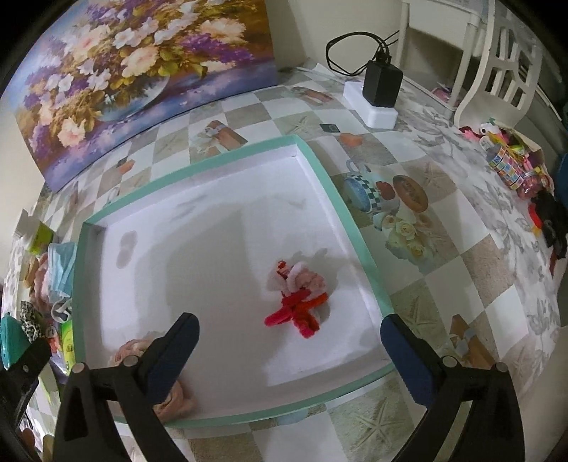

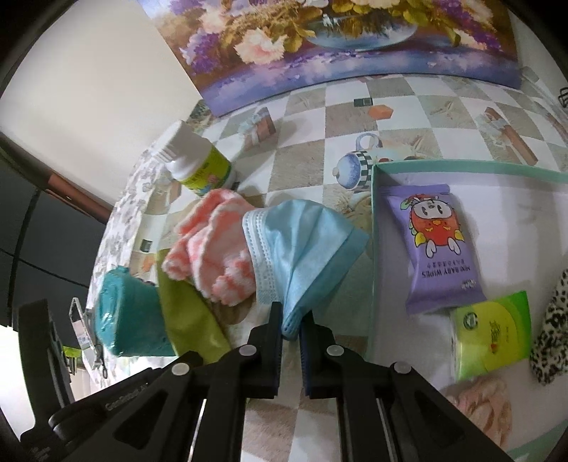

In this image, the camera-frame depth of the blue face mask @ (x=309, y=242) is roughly 11 centimeters.
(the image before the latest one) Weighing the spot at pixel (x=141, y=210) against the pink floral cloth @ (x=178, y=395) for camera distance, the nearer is the pink floral cloth @ (x=178, y=395).
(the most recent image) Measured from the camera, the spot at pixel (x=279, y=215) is 12 centimeters away.
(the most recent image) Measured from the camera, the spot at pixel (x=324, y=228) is 11 centimeters away.
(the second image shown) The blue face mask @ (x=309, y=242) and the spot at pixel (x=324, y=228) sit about 1 centimeter from each other.
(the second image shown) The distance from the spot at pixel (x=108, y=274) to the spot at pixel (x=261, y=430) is 22 centimeters.
